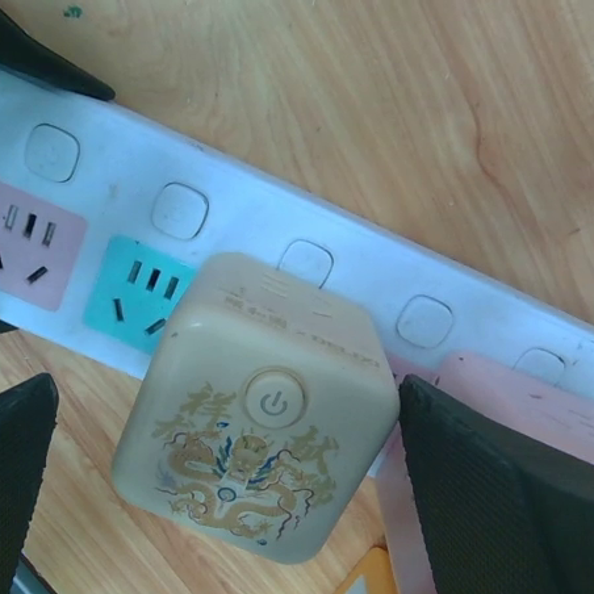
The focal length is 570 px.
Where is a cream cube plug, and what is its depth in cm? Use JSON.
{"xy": [255, 408], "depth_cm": 12.6}
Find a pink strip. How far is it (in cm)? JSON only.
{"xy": [538, 421], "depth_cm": 14.3}
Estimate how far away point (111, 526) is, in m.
0.251
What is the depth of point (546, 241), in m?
0.197
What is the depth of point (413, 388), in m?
0.135
